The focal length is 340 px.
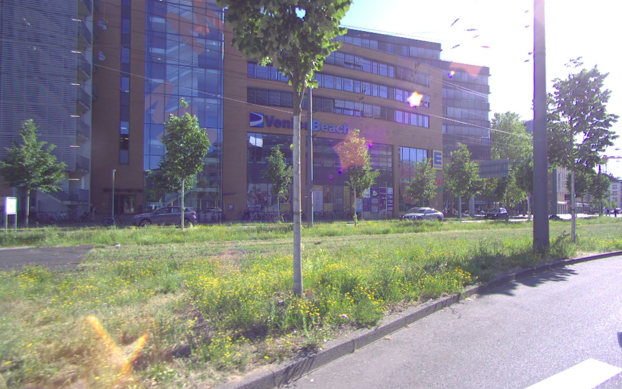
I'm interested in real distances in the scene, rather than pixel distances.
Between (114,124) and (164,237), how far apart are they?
2886 cm

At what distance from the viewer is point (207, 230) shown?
16223 mm

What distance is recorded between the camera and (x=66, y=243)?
41.4 ft

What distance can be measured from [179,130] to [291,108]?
13976mm

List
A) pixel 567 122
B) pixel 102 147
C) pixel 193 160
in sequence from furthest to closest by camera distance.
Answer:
pixel 102 147 > pixel 193 160 > pixel 567 122

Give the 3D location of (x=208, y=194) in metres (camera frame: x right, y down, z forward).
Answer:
(-11.14, -0.01, 36.53)

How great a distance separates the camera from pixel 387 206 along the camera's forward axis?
164 feet

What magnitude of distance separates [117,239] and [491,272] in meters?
13.3

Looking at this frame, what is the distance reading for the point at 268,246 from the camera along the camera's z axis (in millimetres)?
12443

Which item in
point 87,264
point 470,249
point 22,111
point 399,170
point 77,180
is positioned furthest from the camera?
point 399,170

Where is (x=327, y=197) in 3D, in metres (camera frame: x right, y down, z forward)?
(2.13, 0.38, 45.53)

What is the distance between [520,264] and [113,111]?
41057 mm

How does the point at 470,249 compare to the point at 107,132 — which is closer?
the point at 470,249

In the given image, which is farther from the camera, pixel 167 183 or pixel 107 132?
pixel 107 132

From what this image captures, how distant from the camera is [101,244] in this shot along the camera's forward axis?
40.8 feet

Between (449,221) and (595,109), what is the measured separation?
14.7 metres

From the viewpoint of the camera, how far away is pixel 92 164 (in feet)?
119

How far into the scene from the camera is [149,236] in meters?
14.2

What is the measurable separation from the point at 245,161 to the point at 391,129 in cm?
2250

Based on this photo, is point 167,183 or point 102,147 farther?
point 102,147

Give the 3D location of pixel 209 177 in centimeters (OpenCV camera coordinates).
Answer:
(-1108, -177, 3653)

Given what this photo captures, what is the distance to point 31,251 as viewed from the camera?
11.2 m

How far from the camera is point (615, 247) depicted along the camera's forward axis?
10.7 meters
